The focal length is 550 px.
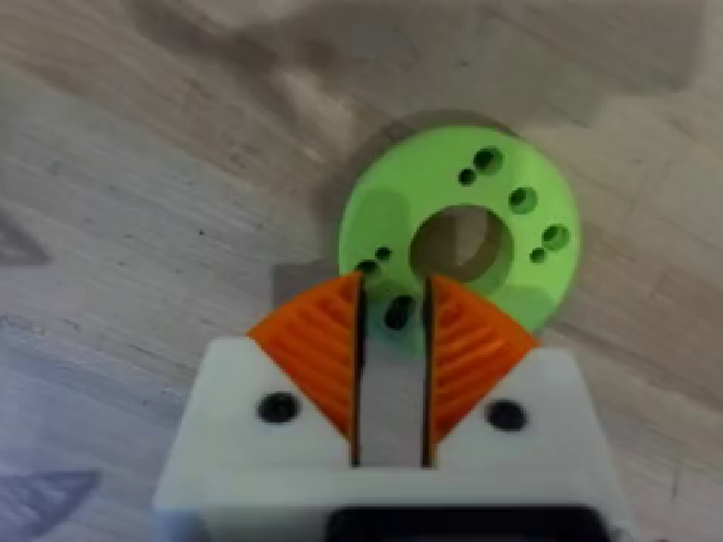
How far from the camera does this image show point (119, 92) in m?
0.198

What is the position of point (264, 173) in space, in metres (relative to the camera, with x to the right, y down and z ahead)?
(-0.036, -0.037, 0.207)

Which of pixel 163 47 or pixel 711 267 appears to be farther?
pixel 711 267

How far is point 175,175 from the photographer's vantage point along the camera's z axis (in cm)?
20.7

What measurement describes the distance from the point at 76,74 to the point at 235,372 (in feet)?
0.410

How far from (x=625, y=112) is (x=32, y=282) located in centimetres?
23.7

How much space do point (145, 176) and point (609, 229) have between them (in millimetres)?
180

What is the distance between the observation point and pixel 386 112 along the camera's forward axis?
0.201m

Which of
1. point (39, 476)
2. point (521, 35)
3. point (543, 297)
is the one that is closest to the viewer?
point (521, 35)

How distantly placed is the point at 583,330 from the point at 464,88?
0.112 metres

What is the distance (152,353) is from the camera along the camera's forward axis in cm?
23.0

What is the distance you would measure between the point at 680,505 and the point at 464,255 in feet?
0.547

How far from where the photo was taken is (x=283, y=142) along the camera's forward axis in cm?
20.4

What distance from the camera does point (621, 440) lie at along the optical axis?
0.808 ft

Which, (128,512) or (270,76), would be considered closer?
(270,76)

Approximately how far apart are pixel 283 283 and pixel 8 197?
0.349 ft

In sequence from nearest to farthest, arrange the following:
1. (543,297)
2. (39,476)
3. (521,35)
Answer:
1. (521,35)
2. (543,297)
3. (39,476)

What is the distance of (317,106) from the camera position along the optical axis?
0.657 ft

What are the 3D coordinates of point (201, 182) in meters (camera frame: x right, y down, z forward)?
(-0.060, -0.033, 0.208)

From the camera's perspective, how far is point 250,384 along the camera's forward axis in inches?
5.90

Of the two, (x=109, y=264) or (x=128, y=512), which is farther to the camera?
(x=128, y=512)

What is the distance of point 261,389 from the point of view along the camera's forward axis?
149 millimetres

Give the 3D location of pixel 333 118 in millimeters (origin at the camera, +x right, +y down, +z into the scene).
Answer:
(-10, -56, 201)
